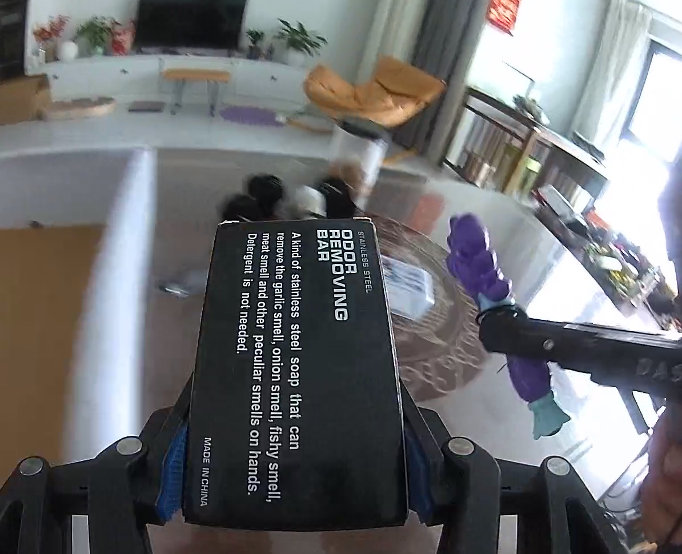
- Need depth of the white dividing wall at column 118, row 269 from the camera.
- about 19.3 cm
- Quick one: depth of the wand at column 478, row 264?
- about 20.3 cm
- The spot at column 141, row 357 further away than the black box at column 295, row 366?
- yes
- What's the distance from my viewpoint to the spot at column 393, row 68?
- about 223.0 cm
